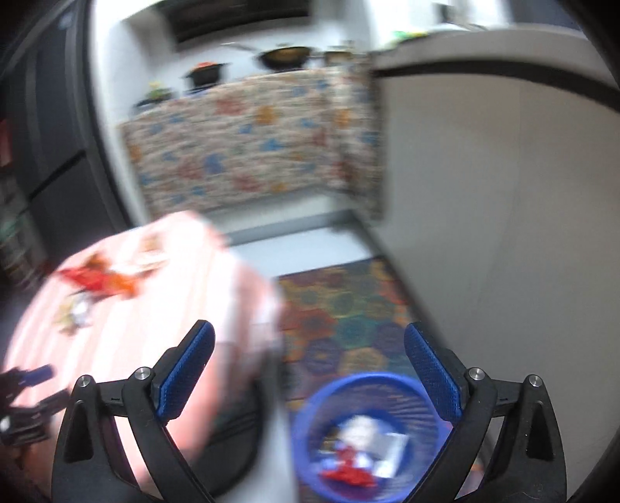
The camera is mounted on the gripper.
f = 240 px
The estimated depth of point (126, 399) from the camera is 4.6 centimeters.
Point (328, 184) and the blue bin at (310, 410) are 94.5 centimeters apart.
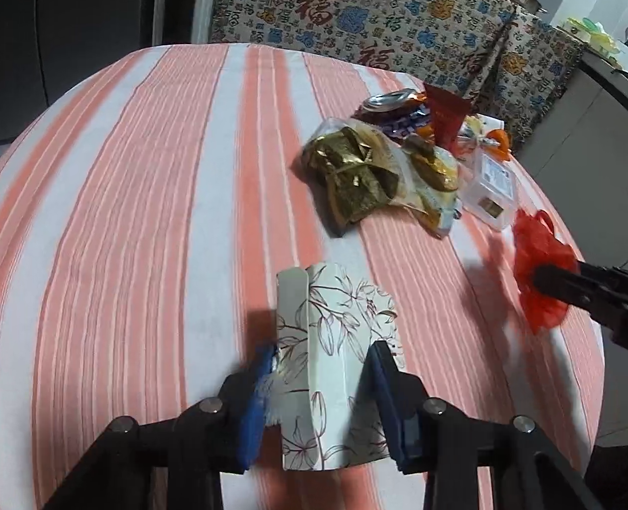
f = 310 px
The estimated depth of point (157, 270) from the camera is 15.0 centimeters.
Point (161, 374) and the leaf-printed white paper carton at (331, 370) are 8.0 centimeters apart.
